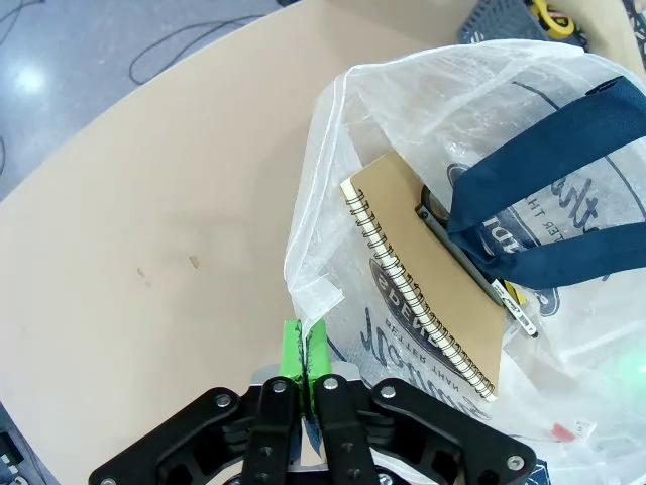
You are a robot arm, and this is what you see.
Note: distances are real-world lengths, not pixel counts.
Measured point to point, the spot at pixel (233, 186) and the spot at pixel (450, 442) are 306 mm apart.
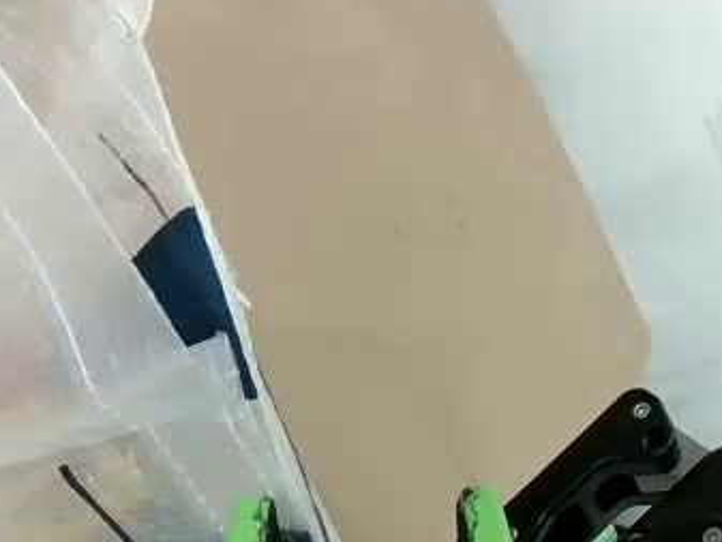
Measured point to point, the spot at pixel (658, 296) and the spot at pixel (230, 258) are 1183 mm apart.
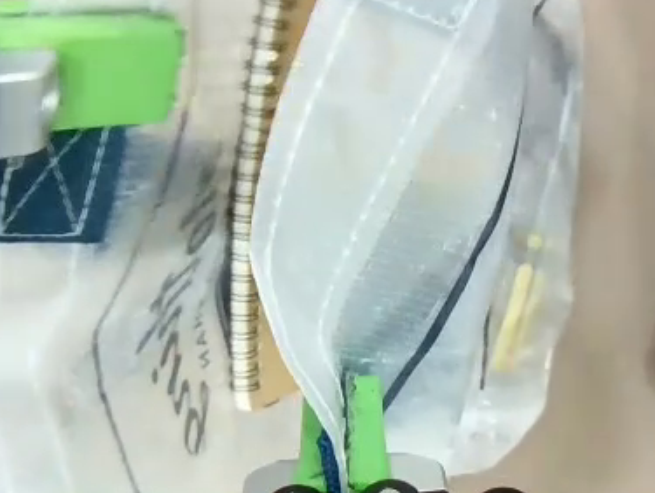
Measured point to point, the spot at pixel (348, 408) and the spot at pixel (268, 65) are 141 mm apart.
